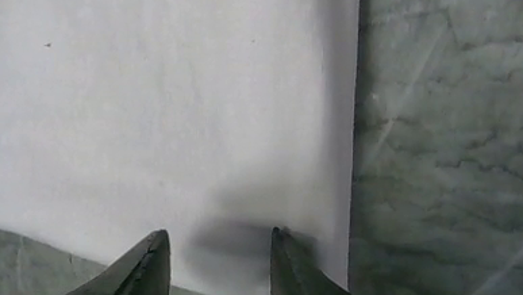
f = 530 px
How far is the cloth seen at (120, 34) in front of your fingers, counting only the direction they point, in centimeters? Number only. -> 5.3
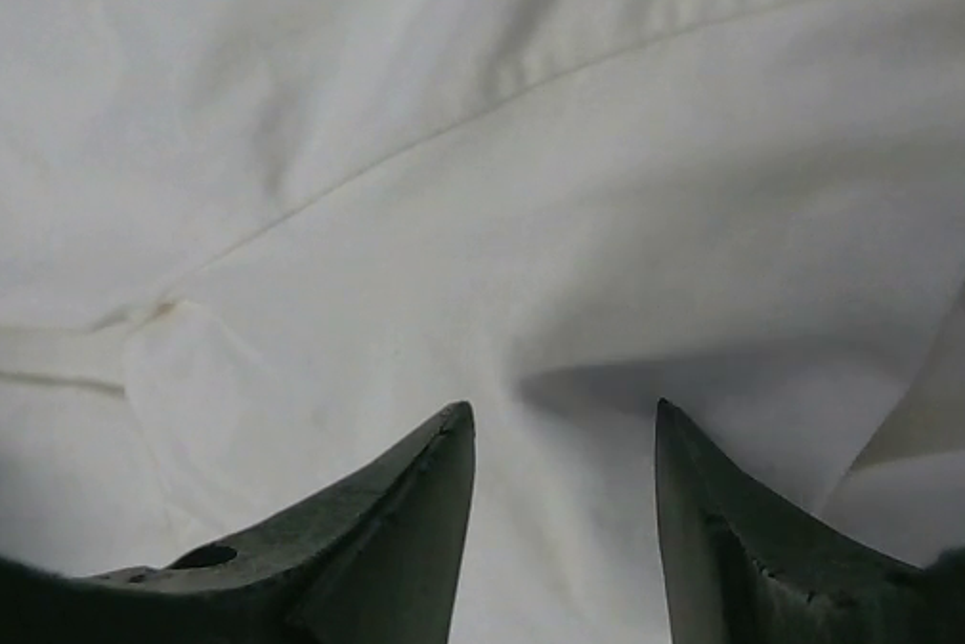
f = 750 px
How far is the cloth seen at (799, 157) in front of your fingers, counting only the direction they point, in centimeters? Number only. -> 2.2
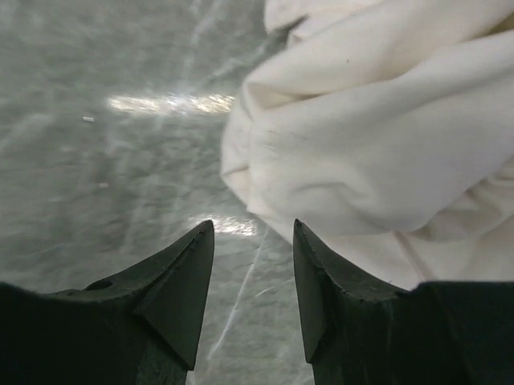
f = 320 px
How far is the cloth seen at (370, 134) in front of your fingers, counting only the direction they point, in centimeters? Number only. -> 4.1
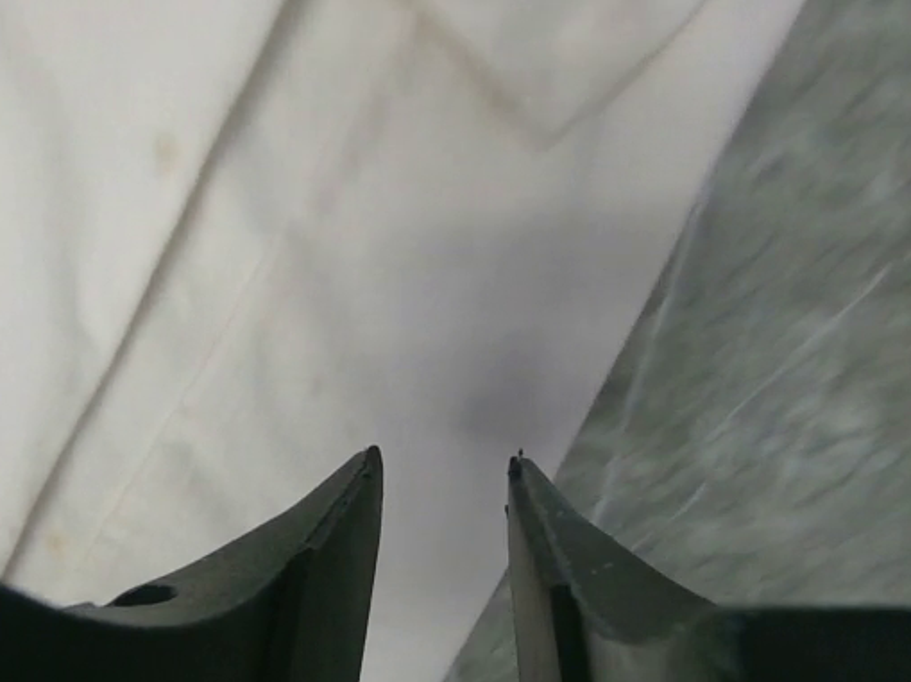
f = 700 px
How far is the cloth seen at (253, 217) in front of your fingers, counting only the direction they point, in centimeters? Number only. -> 8.0
